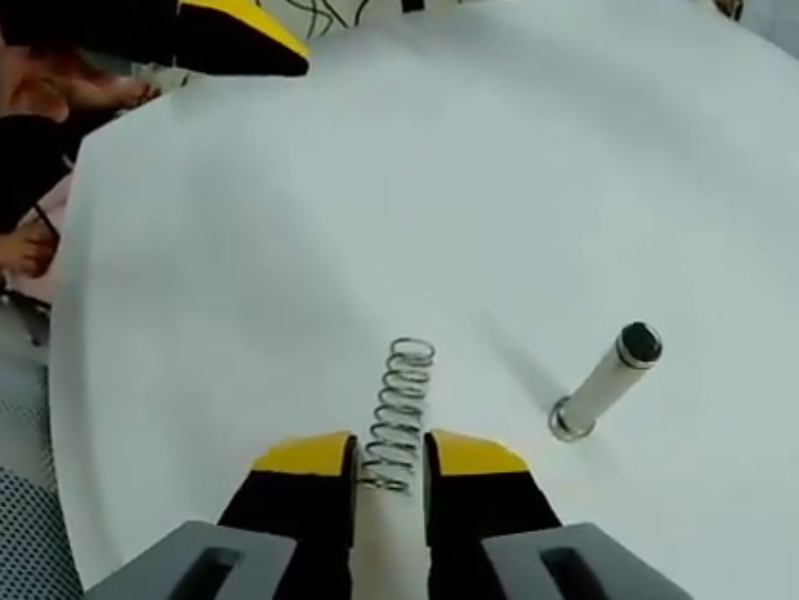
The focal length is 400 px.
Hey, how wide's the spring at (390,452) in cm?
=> 1.7 centimeters
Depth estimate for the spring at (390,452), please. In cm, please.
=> 12.1 centimeters
